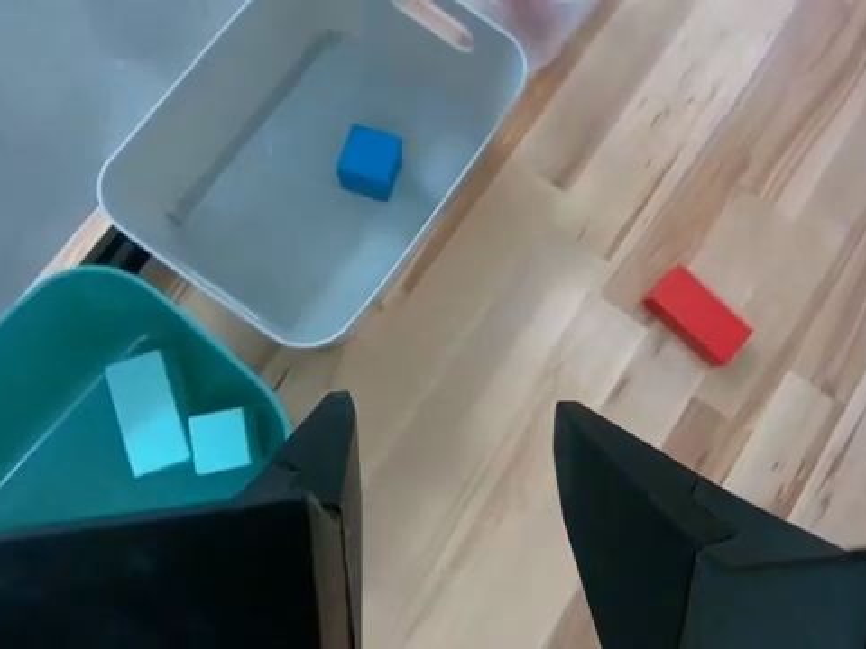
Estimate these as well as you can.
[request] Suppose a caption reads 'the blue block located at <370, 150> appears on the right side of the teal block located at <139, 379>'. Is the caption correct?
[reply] yes
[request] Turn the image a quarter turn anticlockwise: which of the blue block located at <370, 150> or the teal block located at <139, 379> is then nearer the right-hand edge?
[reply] the teal block
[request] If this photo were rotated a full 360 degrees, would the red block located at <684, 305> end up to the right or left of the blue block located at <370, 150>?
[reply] right
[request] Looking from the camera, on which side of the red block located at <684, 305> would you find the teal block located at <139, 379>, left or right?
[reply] left
